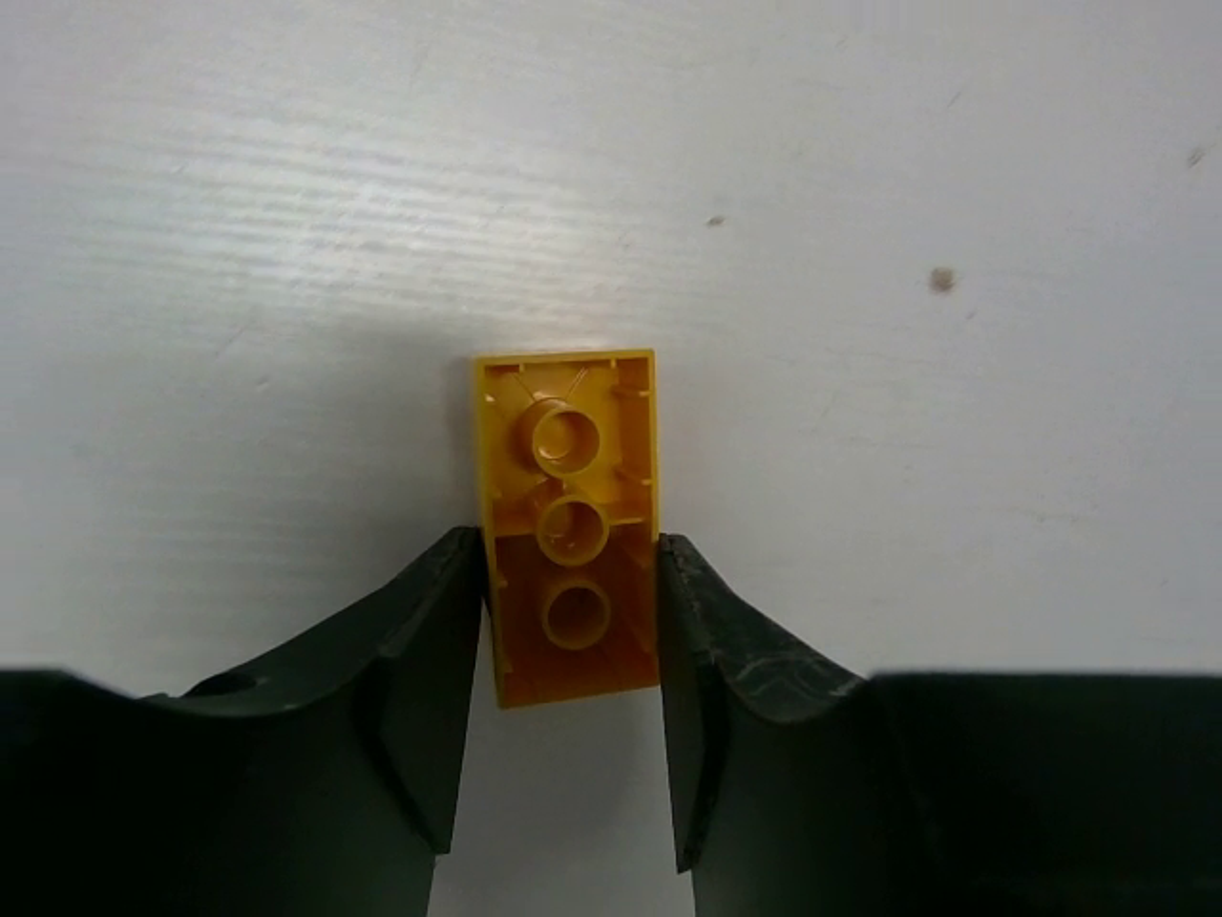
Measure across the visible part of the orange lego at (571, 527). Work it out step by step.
Physical size ≈ 3.2 cm
Edges: (483, 532), (658, 524)
Size in pixels = sqrt((658 - 483)^2 + (532 - 524)^2) = 175 px
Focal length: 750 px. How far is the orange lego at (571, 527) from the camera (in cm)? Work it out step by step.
Distance from the camera = focal length * physical size / size in pixels = 750 * 3.2 / 175 = 13.7 cm
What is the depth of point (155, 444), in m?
0.14
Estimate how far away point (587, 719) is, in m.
0.17
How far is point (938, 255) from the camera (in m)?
0.17
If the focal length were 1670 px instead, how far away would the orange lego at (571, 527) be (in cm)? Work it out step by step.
Distance from the camera = focal length * physical size / size in pixels = 1670 * 3.2 / 175 = 30.5 cm
